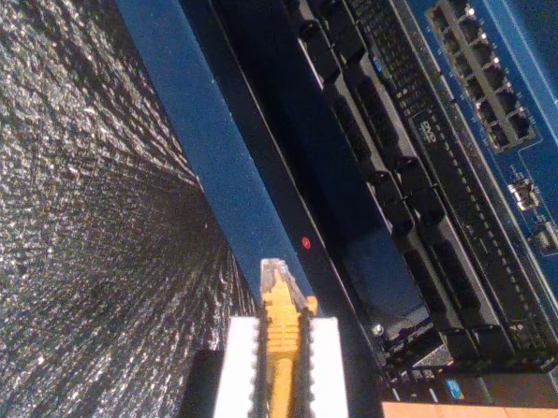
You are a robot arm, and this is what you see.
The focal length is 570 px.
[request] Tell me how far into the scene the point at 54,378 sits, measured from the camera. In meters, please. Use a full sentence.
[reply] The point at 54,378 lies at roughly 0.362m from the camera.
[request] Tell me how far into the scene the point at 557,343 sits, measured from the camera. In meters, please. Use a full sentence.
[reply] The point at 557,343 lies at roughly 0.313m from the camera.
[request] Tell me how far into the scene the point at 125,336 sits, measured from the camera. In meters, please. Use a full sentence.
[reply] The point at 125,336 lies at roughly 0.388m from the camera.
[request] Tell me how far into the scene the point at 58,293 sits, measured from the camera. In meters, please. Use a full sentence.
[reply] The point at 58,293 lies at roughly 0.378m from the camera.
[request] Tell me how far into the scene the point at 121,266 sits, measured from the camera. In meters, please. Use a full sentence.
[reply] The point at 121,266 lies at roughly 0.400m from the camera.
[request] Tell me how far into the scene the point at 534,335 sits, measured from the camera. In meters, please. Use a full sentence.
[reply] The point at 534,335 lies at roughly 0.323m from the camera.
